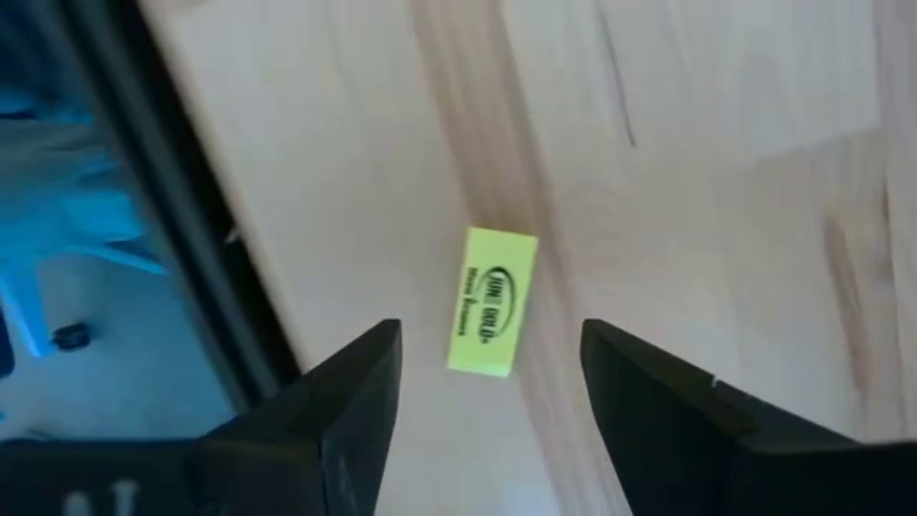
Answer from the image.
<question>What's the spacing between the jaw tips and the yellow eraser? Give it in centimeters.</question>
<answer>4.5</answer>
